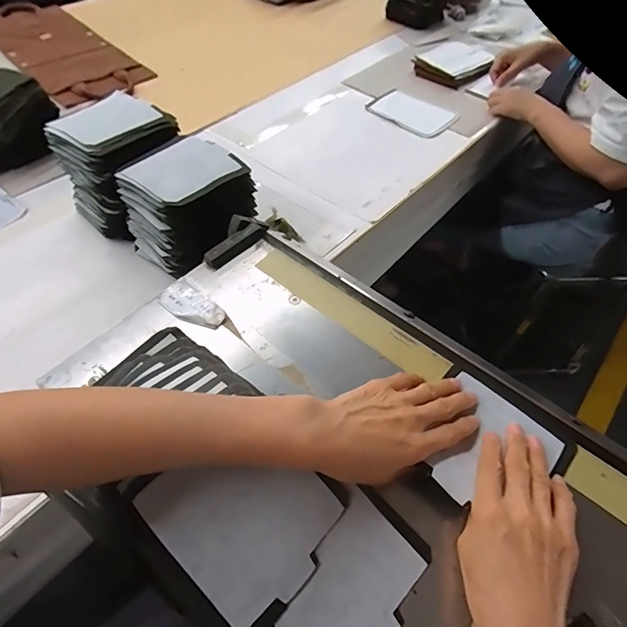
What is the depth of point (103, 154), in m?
0.592
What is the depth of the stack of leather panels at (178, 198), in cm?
61.7
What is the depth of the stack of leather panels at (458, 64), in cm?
103.9
